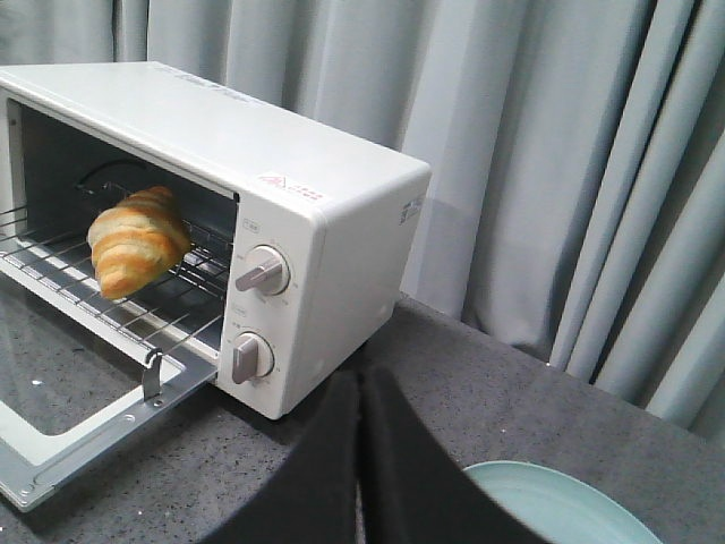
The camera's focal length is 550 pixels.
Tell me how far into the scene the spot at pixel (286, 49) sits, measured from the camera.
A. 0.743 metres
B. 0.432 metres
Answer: A
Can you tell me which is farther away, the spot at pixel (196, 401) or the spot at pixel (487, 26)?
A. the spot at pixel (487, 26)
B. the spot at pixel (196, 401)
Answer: A
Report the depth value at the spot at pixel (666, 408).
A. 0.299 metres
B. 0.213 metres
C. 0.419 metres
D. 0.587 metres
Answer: D
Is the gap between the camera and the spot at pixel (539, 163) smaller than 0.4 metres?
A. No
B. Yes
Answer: A
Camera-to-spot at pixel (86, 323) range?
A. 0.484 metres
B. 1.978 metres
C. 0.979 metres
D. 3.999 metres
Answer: A
